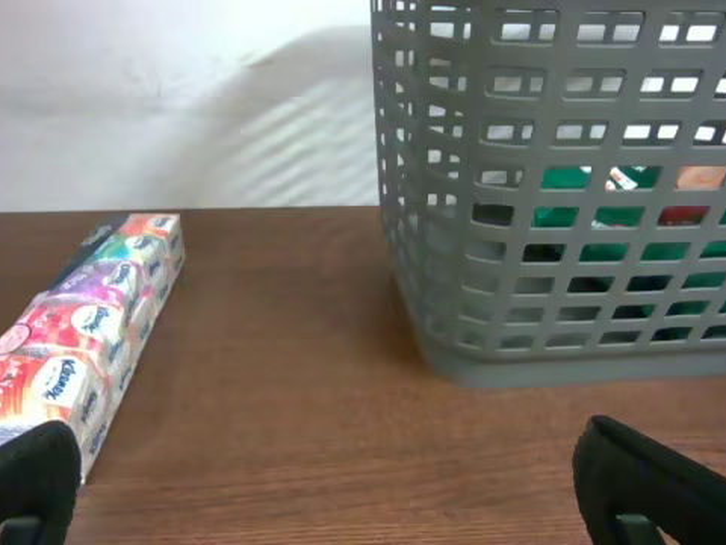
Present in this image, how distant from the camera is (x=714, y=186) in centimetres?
27.0

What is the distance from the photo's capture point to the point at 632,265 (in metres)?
0.29

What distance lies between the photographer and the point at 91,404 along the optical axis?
0.27 m

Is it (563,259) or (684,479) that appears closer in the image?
(684,479)

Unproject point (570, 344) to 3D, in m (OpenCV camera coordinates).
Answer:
(0.141, 0.049, 0.339)

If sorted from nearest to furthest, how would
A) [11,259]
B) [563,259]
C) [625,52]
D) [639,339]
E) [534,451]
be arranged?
[625,52], [563,259], [534,451], [639,339], [11,259]

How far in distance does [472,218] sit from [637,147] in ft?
0.28

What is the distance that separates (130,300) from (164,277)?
7.8cm

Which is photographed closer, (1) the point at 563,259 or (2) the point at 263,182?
(1) the point at 563,259

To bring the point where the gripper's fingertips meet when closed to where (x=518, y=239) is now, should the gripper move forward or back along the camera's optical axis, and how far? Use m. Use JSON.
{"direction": "forward", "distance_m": 0.177}

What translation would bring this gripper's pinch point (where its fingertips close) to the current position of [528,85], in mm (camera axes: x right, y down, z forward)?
(86, -124, 146)

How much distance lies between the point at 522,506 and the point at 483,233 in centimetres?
15.4

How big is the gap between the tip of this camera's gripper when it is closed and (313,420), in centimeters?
23.8

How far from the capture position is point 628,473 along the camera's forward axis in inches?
3.21

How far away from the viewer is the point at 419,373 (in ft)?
1.21

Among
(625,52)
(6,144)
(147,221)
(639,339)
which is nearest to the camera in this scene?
(625,52)

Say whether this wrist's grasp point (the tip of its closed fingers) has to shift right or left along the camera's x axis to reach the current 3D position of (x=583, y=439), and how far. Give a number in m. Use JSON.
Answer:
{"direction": "right", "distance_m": 0.048}

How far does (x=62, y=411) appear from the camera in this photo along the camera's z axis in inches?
9.72

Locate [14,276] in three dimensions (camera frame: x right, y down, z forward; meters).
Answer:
(-0.338, 0.004, 0.456)

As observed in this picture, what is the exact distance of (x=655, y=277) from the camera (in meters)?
0.32

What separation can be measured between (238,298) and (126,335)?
4.76 inches

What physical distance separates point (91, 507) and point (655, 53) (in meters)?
0.36

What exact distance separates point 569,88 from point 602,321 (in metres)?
0.16

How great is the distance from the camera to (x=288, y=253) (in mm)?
515

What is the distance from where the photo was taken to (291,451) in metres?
0.30

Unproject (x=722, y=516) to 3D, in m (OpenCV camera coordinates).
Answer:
(0.047, 0.032, 0.066)

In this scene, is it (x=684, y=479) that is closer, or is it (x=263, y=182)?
(x=684, y=479)
